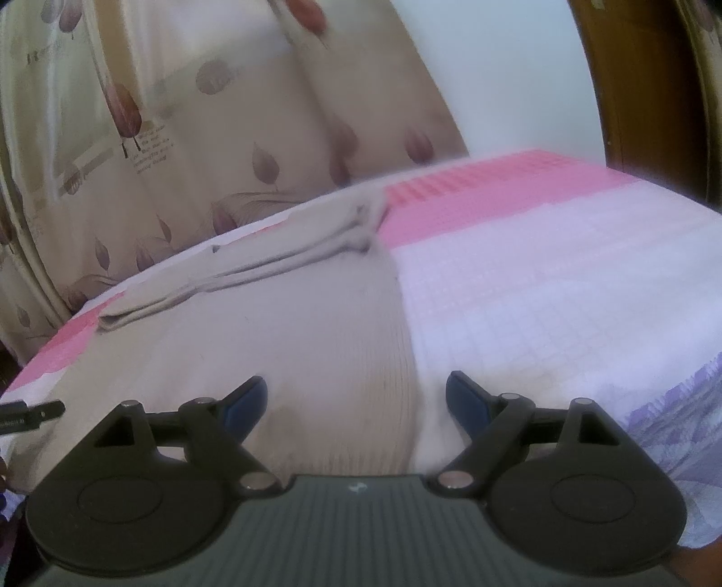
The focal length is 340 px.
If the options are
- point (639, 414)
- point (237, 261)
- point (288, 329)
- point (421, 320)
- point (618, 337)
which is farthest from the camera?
point (237, 261)

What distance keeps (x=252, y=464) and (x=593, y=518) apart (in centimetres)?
6.6

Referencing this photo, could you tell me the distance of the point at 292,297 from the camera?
28.6cm

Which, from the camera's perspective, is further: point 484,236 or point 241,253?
point 241,253

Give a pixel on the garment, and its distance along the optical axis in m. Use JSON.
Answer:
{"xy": [293, 352], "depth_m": 0.215}

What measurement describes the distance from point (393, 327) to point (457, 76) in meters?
0.61

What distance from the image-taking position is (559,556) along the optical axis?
0.03m

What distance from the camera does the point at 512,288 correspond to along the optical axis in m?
0.21

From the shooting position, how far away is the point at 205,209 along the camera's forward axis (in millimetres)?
661

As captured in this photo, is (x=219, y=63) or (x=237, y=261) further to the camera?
(x=219, y=63)

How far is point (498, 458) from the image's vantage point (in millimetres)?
62

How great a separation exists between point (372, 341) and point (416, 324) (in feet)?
0.10

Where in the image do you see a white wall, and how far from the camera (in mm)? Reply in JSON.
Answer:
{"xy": [518, 76], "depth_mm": 543}

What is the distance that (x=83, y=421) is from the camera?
0.20 metres

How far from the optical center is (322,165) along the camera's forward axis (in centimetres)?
63.4

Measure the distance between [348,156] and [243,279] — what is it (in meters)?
0.38

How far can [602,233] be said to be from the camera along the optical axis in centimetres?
22.8

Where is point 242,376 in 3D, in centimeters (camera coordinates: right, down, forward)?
(-7.3, 4.5, 19.8)

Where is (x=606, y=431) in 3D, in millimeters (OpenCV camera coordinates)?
(64, 33, 66)
